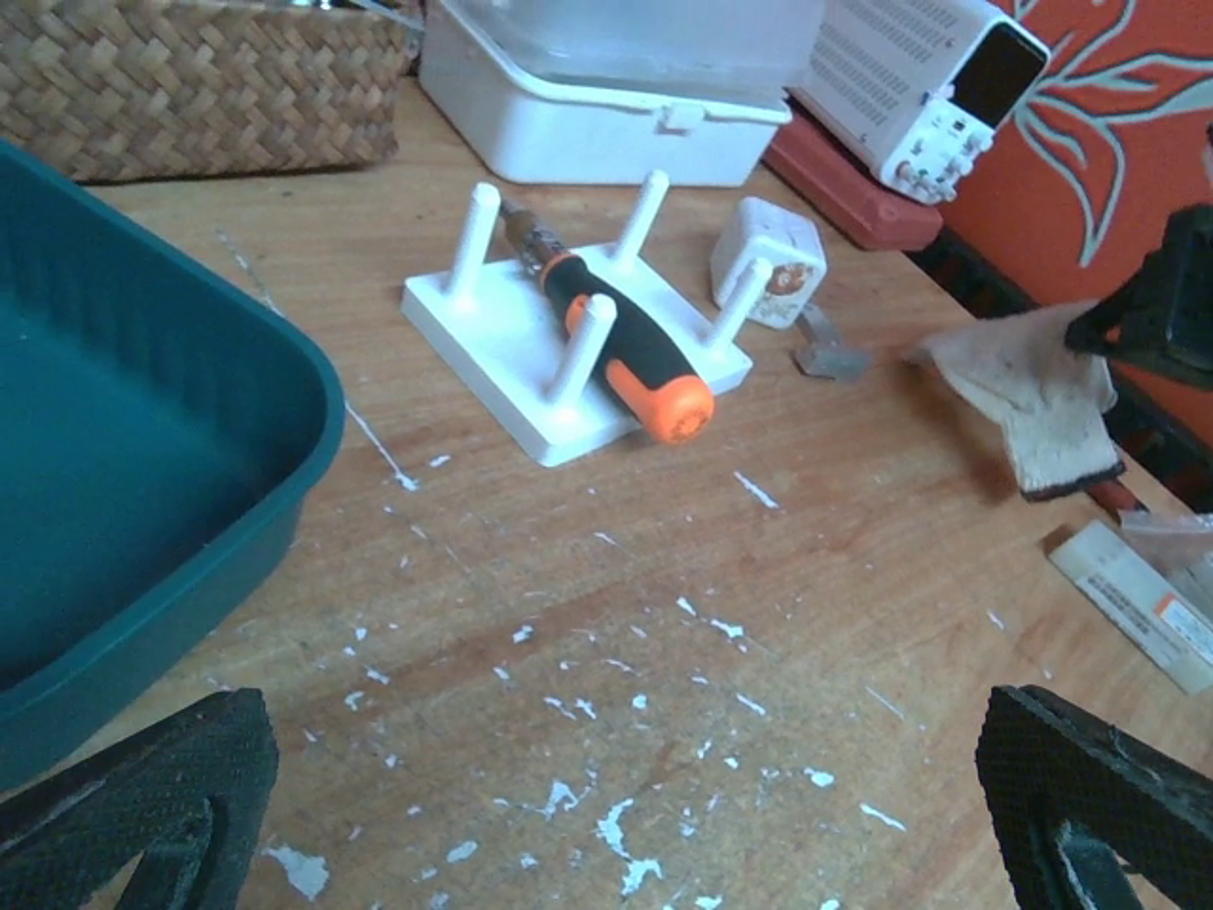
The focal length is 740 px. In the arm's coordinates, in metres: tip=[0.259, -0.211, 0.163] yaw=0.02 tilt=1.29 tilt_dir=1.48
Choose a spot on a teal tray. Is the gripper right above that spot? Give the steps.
Teal tray: at (175, 418)
Where the gripper would land: below the picture
Error right in the picture ~ -0.125 m
Error up in the picture ~ 0.158 m
Picture right, in the arm's axes = (cos(yaw), sin(yaw)) = (cos(0.02), sin(0.02)) = (1.000, 0.020)
Picture up, in the arm's axes = (-sin(yaw), cos(yaw)) = (-0.020, 1.000)
Move = error right * picture right + error up * picture up = -0.125 * (1.000, 0.020) + 0.158 * (-0.020, 1.000) = (-0.128, 0.155) m
Goal = tip + move = (0.259, -0.211) + (-0.128, 0.155) = (0.131, -0.056) m
Length of the move = sqrt((-0.128)**2 + 0.155**2) = 0.201 m
Lined up (within 0.02 m)? 0.201 >= 0.02, so no
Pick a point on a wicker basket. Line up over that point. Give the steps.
Wicker basket: at (120, 90)
Where the gripper would land: below the picture
Error right in the picture ~ -0.201 m
Error up in the picture ~ 0.289 m
Picture right, in the arm's axes = (cos(yaw), sin(yaw)) = (cos(0.02), sin(0.02)) = (1.000, 0.020)
Picture up, in the arm's axes = (-sin(yaw), cos(yaw)) = (-0.020, 1.000)
Move = error right * picture right + error up * picture up = -0.201 * (1.000, 0.020) + 0.289 * (-0.020, 1.000) = (-0.207, 0.285) m
Goal = tip + move = (0.259, -0.211) + (-0.207, 0.285) = (0.052, 0.074) m
Length of the move = sqrt((-0.207)**2 + 0.285**2) = 0.352 m
Lined up before moving (within 0.02 m)? 0.352 >= 0.02, so no
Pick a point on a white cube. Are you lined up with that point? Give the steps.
White cube: at (764, 228)
Where the gripper would land: below the picture
Error right in the picture ~ 0.119 m
Error up in the picture ~ 0.384 m
Picture right, in the arm's axes = (cos(yaw), sin(yaw)) = (cos(0.02), sin(0.02)) = (1.000, 0.020)
Picture up, in the arm's axes = (-sin(yaw), cos(yaw)) = (-0.020, 1.000)
Move = error right * picture right + error up * picture up = 0.119 * (1.000, 0.020) + 0.384 * (-0.020, 1.000) = (0.111, 0.386) m
Goal = tip + move = (0.259, -0.211) + (0.111, 0.386) = (0.370, 0.175) m
Length of the move = sqrt(0.111**2 + 0.386**2) = 0.402 m
Lined up (within 0.02 m)? 0.402 >= 0.02, so no
